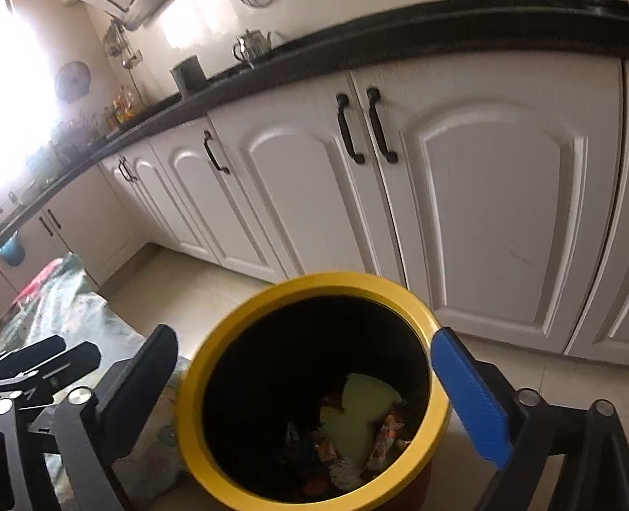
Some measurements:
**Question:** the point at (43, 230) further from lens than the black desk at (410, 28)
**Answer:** yes

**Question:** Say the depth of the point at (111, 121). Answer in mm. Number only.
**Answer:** 1734

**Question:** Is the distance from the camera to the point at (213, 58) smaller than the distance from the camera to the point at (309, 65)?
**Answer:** no

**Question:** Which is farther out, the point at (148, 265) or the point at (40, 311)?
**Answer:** point at (148, 265)

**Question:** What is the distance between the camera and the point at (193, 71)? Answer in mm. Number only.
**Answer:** 1068

